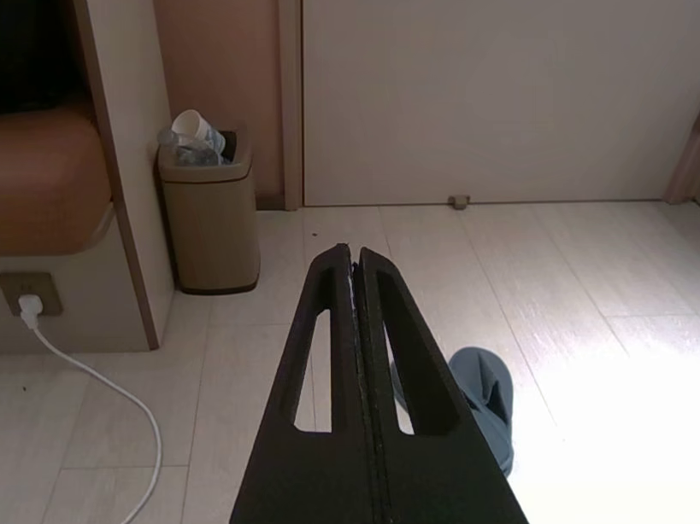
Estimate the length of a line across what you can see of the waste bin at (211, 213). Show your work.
Real size ≈ 16.7 cm
Endpoints: (168, 221), (255, 206)
Apparent size = √((255 − 168)² + (221 − 206)²) = 88 px
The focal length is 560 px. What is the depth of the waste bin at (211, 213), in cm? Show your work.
Depth = focal length × real size / apparent size = 560 × 16.7 / 88 = 106.3 cm
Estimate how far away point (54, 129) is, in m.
0.75
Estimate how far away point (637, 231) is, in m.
1.33
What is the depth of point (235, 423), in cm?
91.0
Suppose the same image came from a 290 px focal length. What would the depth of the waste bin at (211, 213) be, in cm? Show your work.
Depth = focal length × real size / apparent size = 290 × 16.7 / 88 = 55.0 cm
